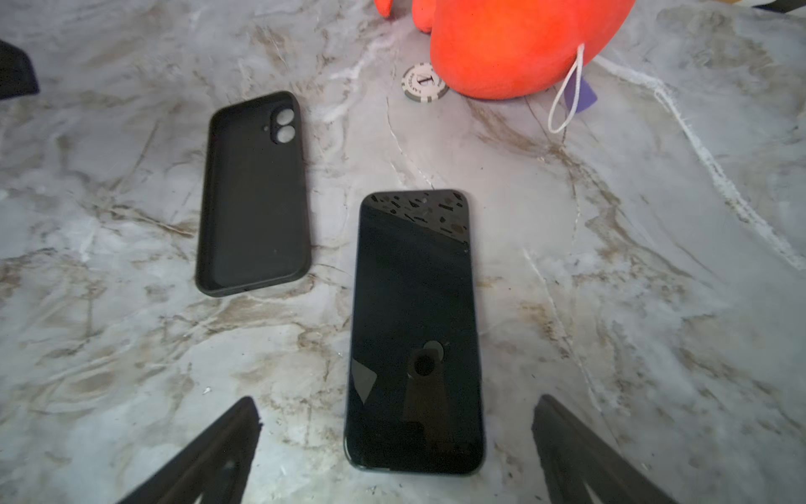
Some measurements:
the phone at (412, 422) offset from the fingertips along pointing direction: 3.0 cm.
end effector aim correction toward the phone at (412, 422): 0.9 cm to the right and 5.1 cm down.
